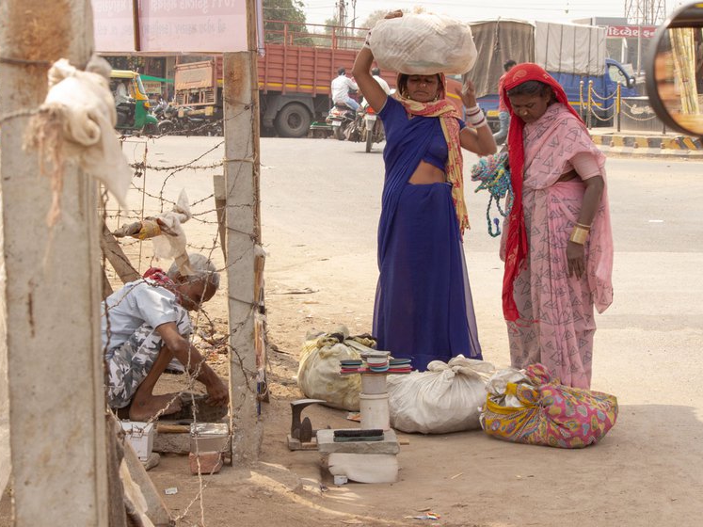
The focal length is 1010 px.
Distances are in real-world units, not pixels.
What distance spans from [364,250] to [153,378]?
568 cm

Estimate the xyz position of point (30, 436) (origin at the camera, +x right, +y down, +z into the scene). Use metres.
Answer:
(-0.68, 0.36, 2.13)

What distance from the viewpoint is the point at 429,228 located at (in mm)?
5387

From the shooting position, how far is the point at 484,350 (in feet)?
22.2

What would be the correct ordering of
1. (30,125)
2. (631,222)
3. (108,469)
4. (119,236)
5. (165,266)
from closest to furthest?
(30,125)
(108,469)
(119,236)
(165,266)
(631,222)

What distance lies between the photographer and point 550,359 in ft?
16.9

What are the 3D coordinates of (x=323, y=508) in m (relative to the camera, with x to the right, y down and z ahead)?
(-0.11, 0.97, 3.99)

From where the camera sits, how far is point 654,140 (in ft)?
68.4

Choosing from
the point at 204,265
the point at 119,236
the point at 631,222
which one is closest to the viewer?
the point at 119,236

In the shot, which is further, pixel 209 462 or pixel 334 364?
pixel 334 364

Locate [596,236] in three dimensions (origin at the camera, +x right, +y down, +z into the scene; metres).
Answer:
(1.24, -0.14, 5.11)

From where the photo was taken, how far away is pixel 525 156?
528 centimetres

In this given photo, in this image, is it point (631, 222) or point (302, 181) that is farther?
point (302, 181)

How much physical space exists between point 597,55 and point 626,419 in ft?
80.7

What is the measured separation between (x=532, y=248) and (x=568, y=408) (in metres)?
0.91

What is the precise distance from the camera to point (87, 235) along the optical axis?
2144mm

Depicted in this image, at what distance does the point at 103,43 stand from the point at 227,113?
2.32ft

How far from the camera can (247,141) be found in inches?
170

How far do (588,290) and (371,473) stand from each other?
163 centimetres

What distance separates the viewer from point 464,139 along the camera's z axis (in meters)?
5.61

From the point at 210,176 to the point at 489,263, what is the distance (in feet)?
22.6

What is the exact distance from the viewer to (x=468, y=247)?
418 inches
